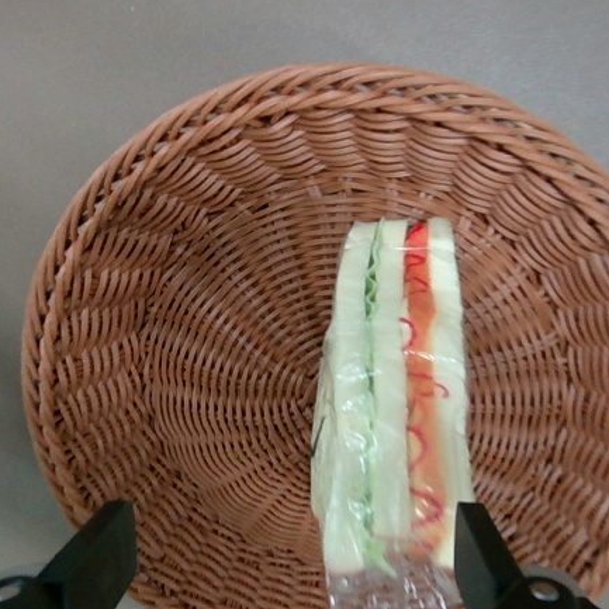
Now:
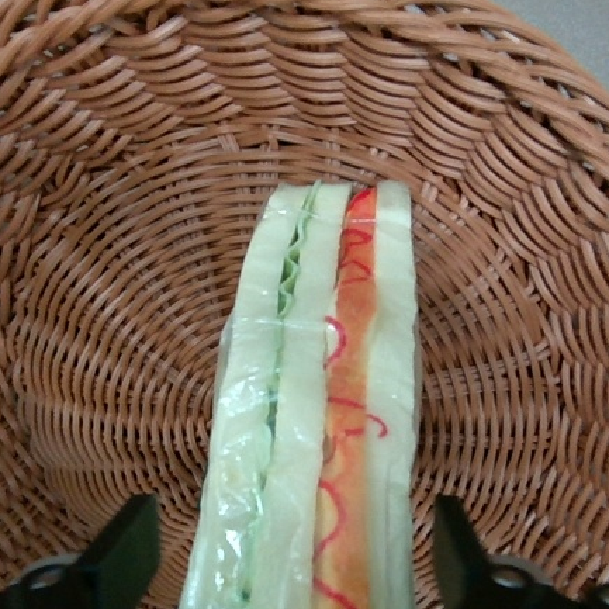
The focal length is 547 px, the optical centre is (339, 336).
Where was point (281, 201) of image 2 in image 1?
[358, 235]
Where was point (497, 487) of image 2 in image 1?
[521, 445]
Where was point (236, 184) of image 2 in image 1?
[320, 222]
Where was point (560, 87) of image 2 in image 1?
[559, 158]
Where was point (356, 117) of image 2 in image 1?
[410, 171]
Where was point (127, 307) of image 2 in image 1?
[236, 315]
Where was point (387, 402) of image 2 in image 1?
[447, 374]
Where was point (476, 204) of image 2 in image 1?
[499, 231]
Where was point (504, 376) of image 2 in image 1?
[524, 358]
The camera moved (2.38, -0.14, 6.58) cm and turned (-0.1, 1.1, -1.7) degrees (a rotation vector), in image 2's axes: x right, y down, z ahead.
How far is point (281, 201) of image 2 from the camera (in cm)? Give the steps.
Same point in image 1: (358, 235)
Lens distortion: small
With the camera's turn undone = (358, 235) rotated by (0.1, -1.1, 1.7) degrees = (350, 235)
Parallax in x = 350 − 281 = 69 px
Pixels from centre = 350 − 339 = 11 px
Depth = (focal length × move right − pixels from centre × move ahead) ÷ parallax = (547 × 2.38 − 11 × 6.58) ÷ 69 = (1301.86 − 72.38) ÷ 69 = 1229.48 ÷ 69 = 17.8 cm
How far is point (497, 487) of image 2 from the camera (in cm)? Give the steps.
Same point in image 1: (521, 445)
Lens distortion: small
With the camera's turn undone = (521, 445) rotated by (0.1, -1.1, 1.7) degrees = (506, 449)
Parallax in y = 449 − 487 = -38 px
Pixels from centre = 449 − 336 = 113 px
Depth = (focal length × move down − pixels from centre × move ahead) ÷ parallax = (547 × (-0.14) − 113 × 6.58) ÷ (-38) = (-76.58 − 743.54) ÷ (-38) = -820.12 ÷ (-38) = 21.6 cm
